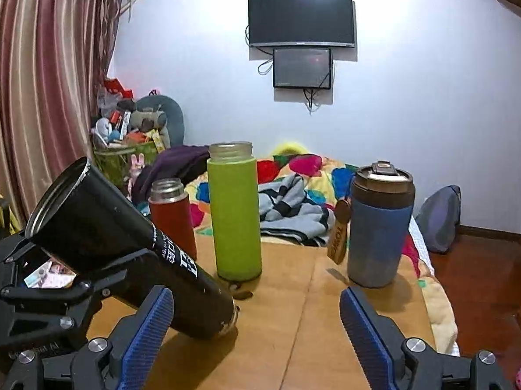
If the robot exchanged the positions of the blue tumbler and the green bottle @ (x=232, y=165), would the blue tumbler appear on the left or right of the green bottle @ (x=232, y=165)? left
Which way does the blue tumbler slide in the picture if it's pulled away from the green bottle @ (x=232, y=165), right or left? right
